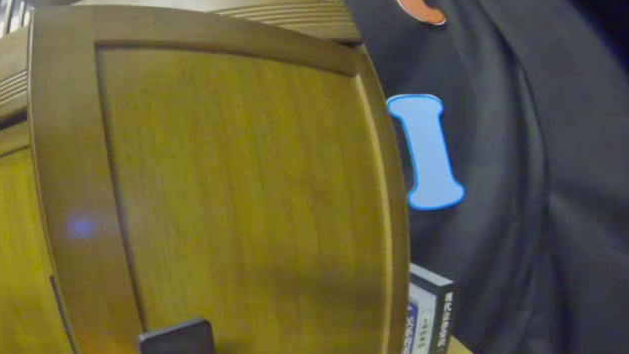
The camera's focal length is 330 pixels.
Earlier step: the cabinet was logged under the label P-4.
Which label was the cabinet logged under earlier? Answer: The cabinet was logged under the label P-4.
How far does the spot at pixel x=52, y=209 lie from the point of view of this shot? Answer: Close to 10.3 centimeters.
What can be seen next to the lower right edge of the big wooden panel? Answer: Some box-like or book-like items with printed writing are next to it.
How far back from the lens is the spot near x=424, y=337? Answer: 49.4 centimeters.
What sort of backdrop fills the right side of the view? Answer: Dark, draped fabric
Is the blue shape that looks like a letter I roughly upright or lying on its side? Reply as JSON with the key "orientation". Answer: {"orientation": "upright"}
